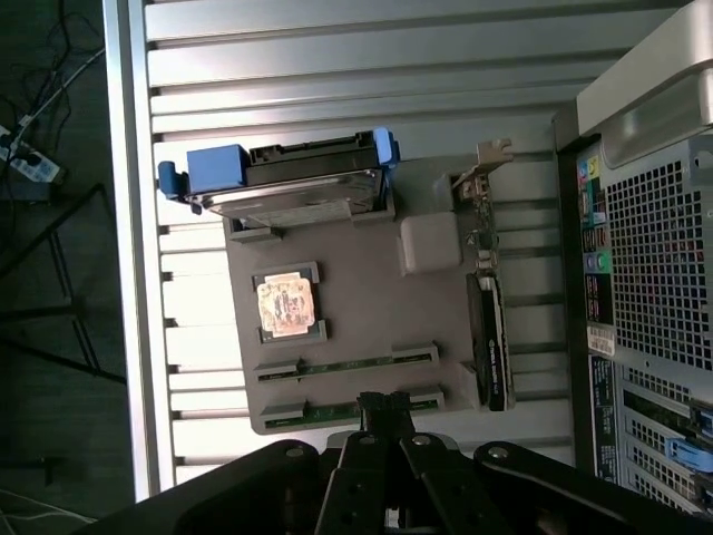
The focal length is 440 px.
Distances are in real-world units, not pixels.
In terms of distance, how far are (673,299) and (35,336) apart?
1.468 metres

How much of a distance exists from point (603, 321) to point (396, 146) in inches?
8.58

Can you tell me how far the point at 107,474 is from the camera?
4.068ft

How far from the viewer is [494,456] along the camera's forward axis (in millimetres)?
99

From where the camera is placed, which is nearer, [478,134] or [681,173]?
[681,173]

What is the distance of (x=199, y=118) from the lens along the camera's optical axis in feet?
1.229

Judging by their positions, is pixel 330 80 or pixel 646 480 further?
pixel 330 80

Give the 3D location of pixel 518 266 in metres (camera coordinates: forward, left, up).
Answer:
(0.364, -0.136, 0.005)

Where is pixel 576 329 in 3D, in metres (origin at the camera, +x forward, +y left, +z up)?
(0.346, -0.175, -0.045)

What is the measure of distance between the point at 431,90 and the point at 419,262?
209mm

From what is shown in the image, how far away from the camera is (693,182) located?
211 mm

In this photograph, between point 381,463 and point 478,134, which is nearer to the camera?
point 381,463

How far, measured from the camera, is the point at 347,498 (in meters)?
0.080

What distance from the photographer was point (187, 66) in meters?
0.375

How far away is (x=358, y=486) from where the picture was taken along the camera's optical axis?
3.33 inches

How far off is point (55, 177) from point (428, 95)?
122.8cm

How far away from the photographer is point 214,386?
37.4cm

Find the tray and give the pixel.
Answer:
(367,301)
